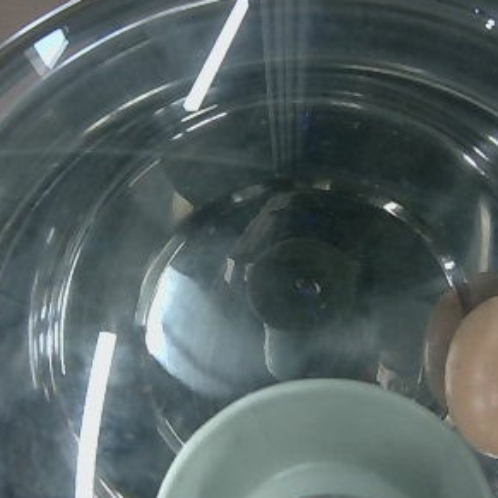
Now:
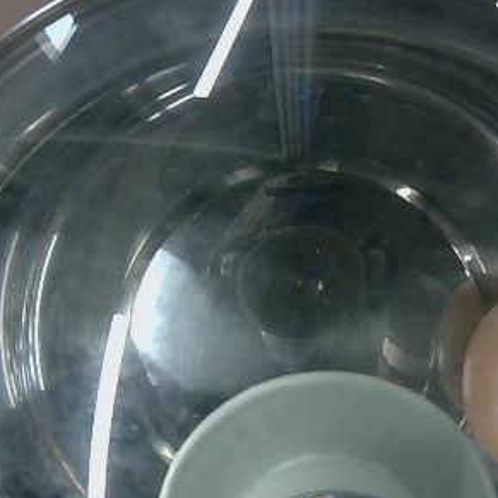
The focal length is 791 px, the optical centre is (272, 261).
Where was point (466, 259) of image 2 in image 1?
[447, 268]
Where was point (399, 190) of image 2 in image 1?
[387, 207]
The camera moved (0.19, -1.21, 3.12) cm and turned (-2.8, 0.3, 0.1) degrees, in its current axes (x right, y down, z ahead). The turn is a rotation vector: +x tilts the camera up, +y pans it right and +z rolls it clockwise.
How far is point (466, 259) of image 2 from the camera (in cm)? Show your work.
In image 1: (447, 268)
Lens distortion: small
Corrected for the turn = (447, 268) rotated by (2.8, -0.3, -0.1) degrees = (443, 229)
Parallax in y = 229 − 259 = -30 px
Pixels from centre = 229 − 261 = -32 px
Depth = (focal length × move down − pixels from centre × move ahead) / parallax = (791 × (-1.21) − (-32) × 3.12) / (-30) = (-957.11 − (-99.84)) / (-30) = -857.27 / (-30) = 28.6 cm
